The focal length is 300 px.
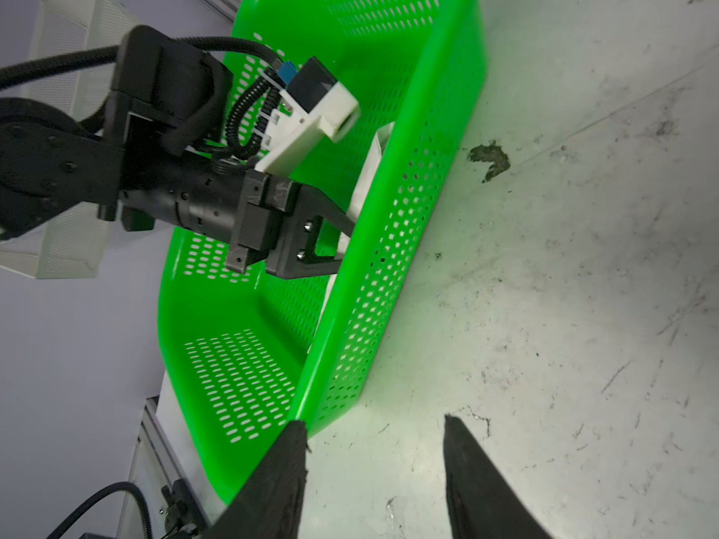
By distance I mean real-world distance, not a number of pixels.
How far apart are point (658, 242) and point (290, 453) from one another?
0.189 meters

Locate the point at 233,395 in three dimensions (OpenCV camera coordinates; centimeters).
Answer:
(-10.8, 10.2, 26.8)

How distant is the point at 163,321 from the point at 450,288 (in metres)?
0.290

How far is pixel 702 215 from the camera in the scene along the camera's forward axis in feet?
0.448

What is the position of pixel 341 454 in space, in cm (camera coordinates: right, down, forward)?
(-1.5, 14.9, 26.6)

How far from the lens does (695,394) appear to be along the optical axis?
0.434 feet

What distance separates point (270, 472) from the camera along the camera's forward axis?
73 mm

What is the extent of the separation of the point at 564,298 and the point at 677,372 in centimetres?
5.4

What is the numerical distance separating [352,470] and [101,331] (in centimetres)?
54.0

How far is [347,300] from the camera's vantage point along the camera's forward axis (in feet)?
0.500

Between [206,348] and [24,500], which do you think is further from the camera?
[24,500]

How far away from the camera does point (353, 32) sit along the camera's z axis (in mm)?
292

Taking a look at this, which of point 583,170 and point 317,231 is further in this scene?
point 317,231

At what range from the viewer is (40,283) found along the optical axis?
19.13 inches

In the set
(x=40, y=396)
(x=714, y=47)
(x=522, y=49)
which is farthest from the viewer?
(x=40, y=396)

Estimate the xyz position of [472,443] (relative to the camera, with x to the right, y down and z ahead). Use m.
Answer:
(0.030, 0.042, 0.079)

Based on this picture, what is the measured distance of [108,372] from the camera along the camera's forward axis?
575 millimetres

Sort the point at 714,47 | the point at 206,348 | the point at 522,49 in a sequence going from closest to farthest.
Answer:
the point at 714,47 < the point at 522,49 < the point at 206,348

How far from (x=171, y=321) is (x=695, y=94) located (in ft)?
1.398

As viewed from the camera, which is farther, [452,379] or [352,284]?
[452,379]

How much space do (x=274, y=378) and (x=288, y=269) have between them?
129 mm

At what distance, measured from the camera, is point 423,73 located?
0.133 m

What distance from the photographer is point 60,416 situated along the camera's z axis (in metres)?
0.546
